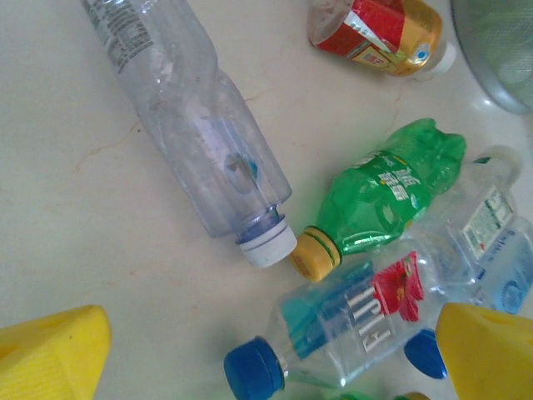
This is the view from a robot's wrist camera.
Query: Which direction in the camera image, right or left, would you advise sending the gripper so it ends up nearer the green bottle at (x=386, y=192)?
Result: right
Query: From the camera's viewpoint, should the green bottle at (x=386, y=192) be moved left or right to close the sideways gap to the labelled bottle at (x=191, y=108)?
Result: left
